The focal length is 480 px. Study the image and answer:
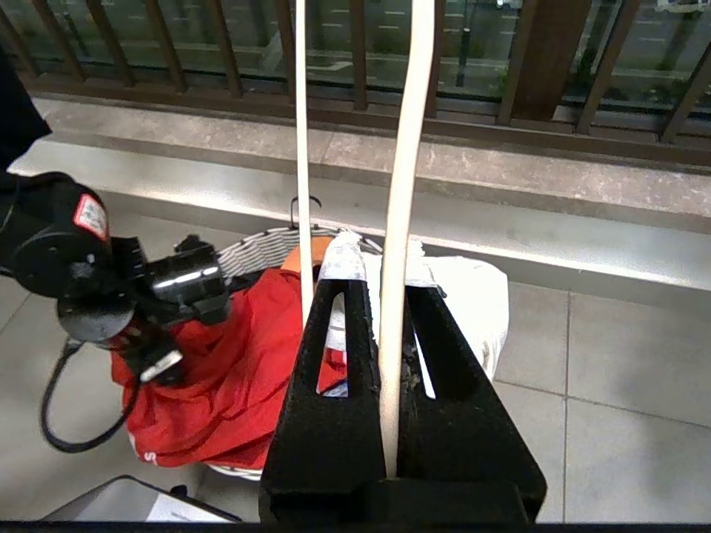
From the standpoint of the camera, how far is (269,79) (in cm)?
93.0

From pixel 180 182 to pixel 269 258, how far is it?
47.3 cm

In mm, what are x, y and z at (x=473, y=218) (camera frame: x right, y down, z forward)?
(223, -94, 940)

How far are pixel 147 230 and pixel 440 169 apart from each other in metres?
0.728

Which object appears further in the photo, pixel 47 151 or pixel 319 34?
pixel 47 151

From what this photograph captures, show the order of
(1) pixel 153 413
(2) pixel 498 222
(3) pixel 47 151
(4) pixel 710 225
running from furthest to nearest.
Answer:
(3) pixel 47 151 → (2) pixel 498 222 → (4) pixel 710 225 → (1) pixel 153 413

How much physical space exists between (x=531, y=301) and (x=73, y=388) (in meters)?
0.923

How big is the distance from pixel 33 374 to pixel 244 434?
0.726 metres

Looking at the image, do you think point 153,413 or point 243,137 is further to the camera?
point 243,137

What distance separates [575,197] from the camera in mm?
791

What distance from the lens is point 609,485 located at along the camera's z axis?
77.4cm

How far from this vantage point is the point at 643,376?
862 millimetres

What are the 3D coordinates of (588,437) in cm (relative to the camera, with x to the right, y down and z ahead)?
(38.2, 28.2, 81.5)

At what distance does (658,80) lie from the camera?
2.468 feet

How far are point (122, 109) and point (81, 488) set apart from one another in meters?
0.755

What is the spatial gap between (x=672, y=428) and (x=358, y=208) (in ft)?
2.180

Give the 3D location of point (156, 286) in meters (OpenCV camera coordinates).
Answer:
(-0.146, 0.014, 0.348)

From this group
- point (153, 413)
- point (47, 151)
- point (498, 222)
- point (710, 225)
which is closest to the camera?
point (153, 413)

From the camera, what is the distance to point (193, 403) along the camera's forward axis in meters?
0.482

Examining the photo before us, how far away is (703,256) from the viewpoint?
2.754ft

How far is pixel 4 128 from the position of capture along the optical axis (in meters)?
0.566

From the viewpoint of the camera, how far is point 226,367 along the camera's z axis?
488 mm

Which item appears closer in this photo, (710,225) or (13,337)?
(710,225)
